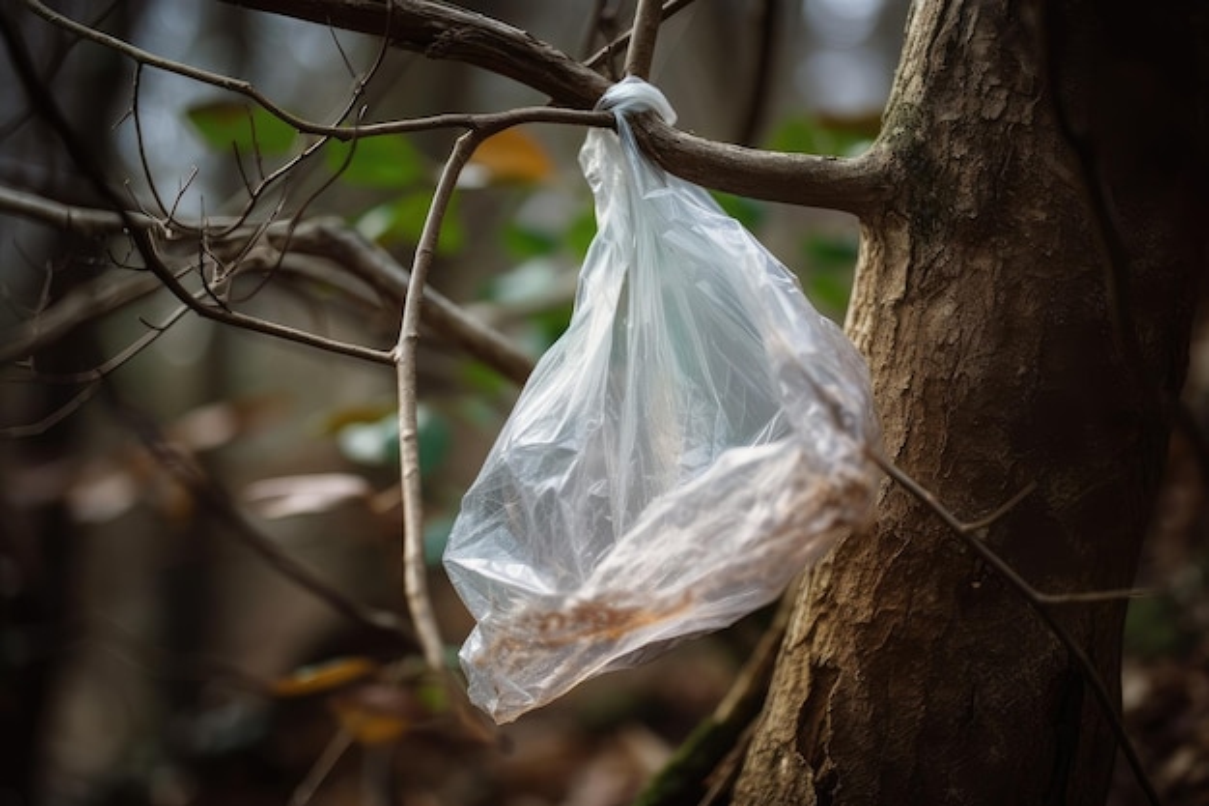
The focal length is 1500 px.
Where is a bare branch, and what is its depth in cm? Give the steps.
Position in the image: (410, 403)
Edges: (429, 665), (468, 132)
Size in the image = √((468 − 429)² + (665 − 132)²) = 534 px
Physical size ≈ 26.3 cm
Distance = focal length × physical size / size in the image = 1500 × 26.3 / 534 = 73.9 cm
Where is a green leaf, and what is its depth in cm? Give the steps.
Position in the image: (240, 128)
Edges: (186, 115), (292, 140)
Size in the image = √((292 − 186)² + (140 − 115)²) = 109 px
Physical size ≈ 9.6 cm
Distance = focal length × physical size / size in the image = 1500 × 9.6 / 109 = 132.1 cm
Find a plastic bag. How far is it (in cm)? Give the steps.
Position in the image: (659, 445)
Edges: (514, 718), (740, 230)
Size in the image = √((740 − 514)² + (718 − 230)²) = 538 px
Physical size ≈ 30.2 cm
Distance = focal length × physical size / size in the image = 1500 × 30.2 / 538 = 84.2 cm
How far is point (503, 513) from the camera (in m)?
0.856
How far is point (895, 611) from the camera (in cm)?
85.7
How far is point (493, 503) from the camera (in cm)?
85.9
